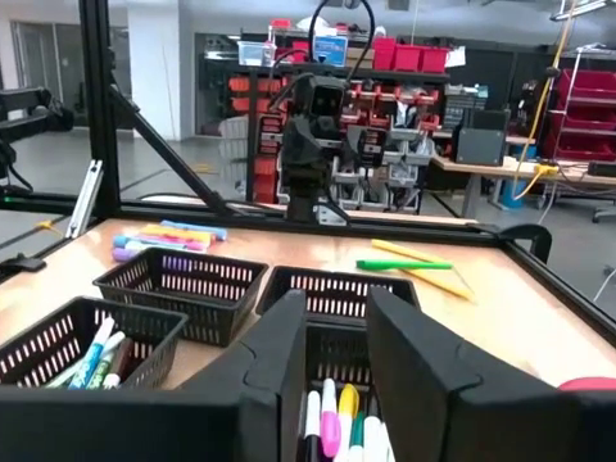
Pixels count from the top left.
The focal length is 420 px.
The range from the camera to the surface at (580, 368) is 42.2 centimeters.
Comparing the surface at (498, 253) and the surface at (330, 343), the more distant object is the surface at (498, 253).
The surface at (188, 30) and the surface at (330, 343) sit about 449.6 centimeters from each other.
